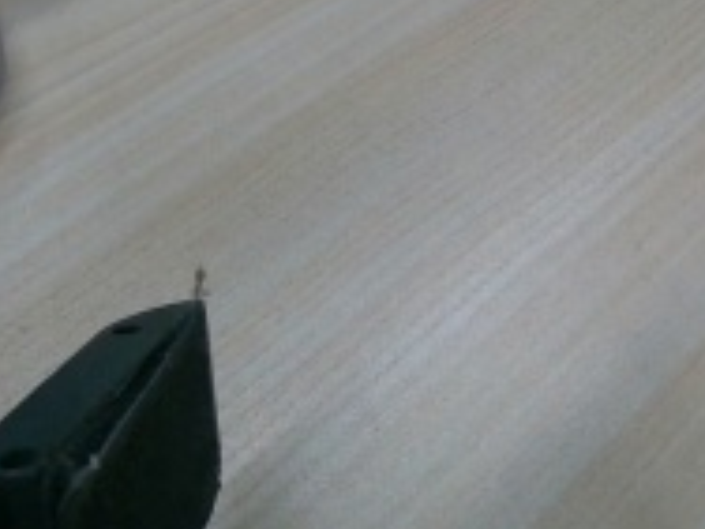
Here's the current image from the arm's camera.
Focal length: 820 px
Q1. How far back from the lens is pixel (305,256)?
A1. 5.4 inches

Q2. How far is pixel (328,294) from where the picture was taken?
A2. 5.2 inches

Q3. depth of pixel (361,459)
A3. 4.7 inches

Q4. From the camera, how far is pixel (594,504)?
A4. 4.5 inches

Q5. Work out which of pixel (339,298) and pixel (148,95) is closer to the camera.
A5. pixel (339,298)

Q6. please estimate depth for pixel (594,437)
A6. 4.7 inches

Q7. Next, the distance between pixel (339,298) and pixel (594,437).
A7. 1.8 inches

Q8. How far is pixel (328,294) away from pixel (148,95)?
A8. 2.1 inches

